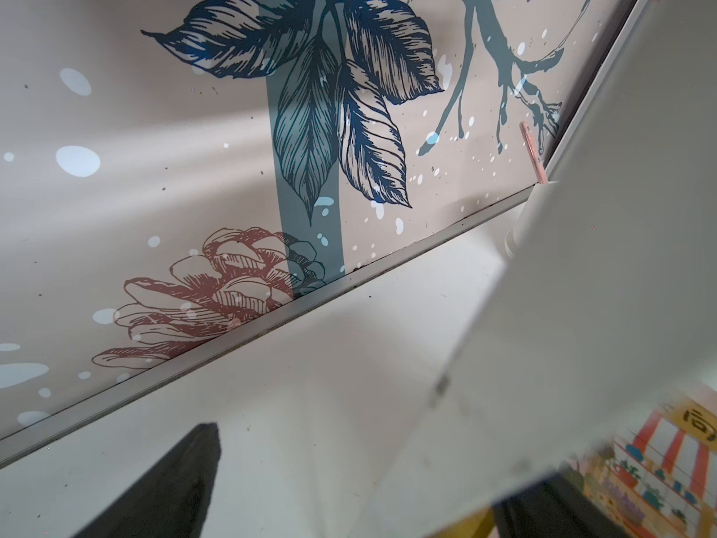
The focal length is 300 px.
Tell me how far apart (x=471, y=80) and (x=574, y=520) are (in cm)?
48.4

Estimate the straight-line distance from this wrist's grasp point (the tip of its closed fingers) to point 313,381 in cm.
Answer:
24.7

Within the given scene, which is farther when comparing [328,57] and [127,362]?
[127,362]

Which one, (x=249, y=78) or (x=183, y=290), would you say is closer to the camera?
(x=249, y=78)

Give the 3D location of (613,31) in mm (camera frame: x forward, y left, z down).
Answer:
(562, -474, -413)

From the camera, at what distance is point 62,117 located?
0.20m

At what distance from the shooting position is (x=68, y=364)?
28.7 centimetres

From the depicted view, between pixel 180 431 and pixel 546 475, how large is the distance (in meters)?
0.31

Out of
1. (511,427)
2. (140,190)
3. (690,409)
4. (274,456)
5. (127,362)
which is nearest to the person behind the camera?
(511,427)

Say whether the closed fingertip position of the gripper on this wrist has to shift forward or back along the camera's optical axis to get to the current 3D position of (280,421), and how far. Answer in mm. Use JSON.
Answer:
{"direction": "forward", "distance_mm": 203}

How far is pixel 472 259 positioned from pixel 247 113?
0.38m

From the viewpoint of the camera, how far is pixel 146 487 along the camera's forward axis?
0.219 feet

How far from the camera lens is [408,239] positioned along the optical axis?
521 mm

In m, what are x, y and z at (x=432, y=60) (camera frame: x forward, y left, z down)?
(0.364, -0.089, -0.237)

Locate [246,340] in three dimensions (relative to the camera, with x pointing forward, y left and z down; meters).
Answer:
(0.359, 0.134, 0.079)

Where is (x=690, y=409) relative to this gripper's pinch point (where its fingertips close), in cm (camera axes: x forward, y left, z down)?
(7.4, -18.2, 2.3)

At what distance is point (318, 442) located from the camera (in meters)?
0.29

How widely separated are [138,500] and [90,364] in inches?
12.95

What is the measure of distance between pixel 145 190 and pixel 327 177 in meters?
0.19

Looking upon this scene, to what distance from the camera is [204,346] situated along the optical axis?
0.36 m

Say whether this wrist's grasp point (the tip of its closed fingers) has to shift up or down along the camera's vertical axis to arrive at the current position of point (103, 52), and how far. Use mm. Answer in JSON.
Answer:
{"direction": "up", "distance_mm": 181}

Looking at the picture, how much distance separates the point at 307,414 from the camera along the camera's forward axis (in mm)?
306

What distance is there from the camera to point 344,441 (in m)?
0.29

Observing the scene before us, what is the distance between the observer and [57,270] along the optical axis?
0.796 ft

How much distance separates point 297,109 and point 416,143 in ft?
0.66

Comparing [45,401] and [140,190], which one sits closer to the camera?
[140,190]

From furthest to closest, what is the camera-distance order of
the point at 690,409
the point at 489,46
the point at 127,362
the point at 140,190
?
the point at 489,46 > the point at 127,362 > the point at 140,190 > the point at 690,409
